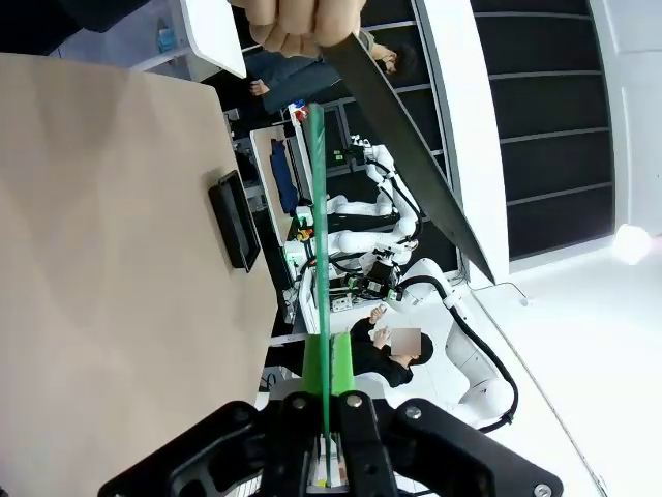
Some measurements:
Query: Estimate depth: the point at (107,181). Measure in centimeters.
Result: About 34.8 cm.
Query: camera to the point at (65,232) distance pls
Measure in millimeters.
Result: Estimated at 270 mm.
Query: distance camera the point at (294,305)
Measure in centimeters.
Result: That's 202.1 cm.
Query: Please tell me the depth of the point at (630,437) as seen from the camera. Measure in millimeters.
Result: 2085 mm or so.
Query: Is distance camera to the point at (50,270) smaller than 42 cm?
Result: Yep.
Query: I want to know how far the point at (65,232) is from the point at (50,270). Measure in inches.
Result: I'd say 1.7 in.
